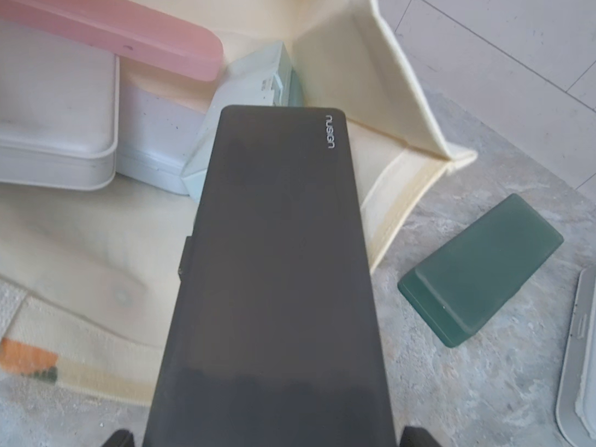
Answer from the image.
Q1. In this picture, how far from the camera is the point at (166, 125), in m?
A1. The camera is 0.216 m from the point at (166, 125).

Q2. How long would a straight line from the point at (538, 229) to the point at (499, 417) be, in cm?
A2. Around 19.5 cm.

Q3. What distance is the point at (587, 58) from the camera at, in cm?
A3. 46.9 cm from the camera.

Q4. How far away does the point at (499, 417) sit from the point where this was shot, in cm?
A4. That's 30.1 cm.

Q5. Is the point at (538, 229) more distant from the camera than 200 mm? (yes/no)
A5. Yes

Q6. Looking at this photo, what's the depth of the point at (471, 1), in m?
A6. Approximately 0.497 m.

